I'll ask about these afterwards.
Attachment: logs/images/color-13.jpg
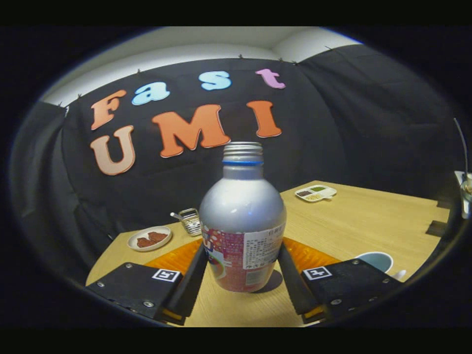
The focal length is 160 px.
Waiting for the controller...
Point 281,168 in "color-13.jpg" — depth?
Around 0.750 meters.
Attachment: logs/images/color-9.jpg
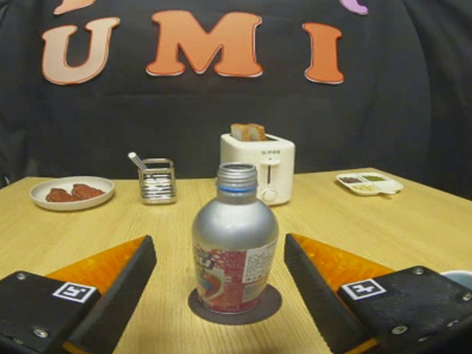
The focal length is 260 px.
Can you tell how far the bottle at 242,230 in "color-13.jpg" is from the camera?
Roughly 0.094 meters.
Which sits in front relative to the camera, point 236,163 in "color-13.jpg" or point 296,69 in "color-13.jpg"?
I'd say point 236,163 in "color-13.jpg".
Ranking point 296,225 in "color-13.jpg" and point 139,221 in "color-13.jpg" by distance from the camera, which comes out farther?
Point 139,221 in "color-13.jpg".
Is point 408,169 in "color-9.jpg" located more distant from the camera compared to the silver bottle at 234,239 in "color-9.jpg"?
Yes.
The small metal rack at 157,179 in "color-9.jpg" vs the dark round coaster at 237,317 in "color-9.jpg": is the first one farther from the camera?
Yes.
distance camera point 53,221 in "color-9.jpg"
Close to 0.350 meters.
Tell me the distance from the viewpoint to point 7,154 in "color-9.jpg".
0.582 meters or so.
